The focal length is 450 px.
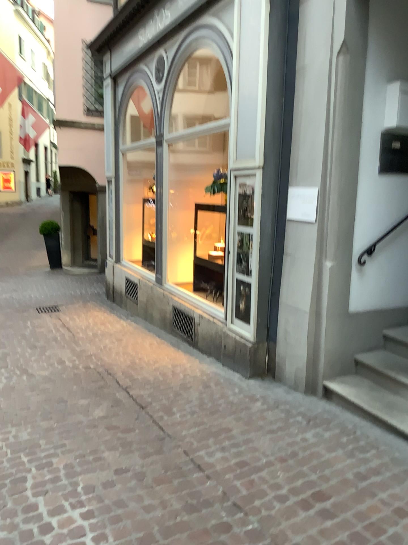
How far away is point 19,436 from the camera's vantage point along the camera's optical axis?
318 cm

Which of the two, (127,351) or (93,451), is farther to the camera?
(127,351)

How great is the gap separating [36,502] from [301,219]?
2.69 metres

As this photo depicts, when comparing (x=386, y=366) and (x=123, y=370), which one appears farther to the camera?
(x=123, y=370)

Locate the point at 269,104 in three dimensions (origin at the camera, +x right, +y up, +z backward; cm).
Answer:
(59, 142, -395)

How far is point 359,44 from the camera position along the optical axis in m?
3.28

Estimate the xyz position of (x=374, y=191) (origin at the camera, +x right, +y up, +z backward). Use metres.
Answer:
(1.37, 0.60, -3.61)

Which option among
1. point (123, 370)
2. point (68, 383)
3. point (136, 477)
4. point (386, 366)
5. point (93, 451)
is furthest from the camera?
point (123, 370)

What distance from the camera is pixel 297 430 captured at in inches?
123

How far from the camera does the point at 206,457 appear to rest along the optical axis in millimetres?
2863

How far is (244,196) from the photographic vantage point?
14.0 feet

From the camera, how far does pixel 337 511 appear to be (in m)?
2.26

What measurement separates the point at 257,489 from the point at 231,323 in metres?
2.15

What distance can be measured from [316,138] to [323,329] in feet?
4.97

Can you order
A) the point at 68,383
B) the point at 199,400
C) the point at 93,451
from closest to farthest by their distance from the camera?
the point at 93,451
the point at 199,400
the point at 68,383

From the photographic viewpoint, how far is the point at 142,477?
2.64 metres

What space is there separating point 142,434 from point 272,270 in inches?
72.8

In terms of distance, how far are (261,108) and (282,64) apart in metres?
0.40

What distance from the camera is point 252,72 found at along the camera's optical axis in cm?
405

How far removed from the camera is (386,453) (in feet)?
9.25

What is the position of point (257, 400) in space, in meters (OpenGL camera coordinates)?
(0.44, -1.09, -3.67)

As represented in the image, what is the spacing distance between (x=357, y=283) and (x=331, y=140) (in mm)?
1184
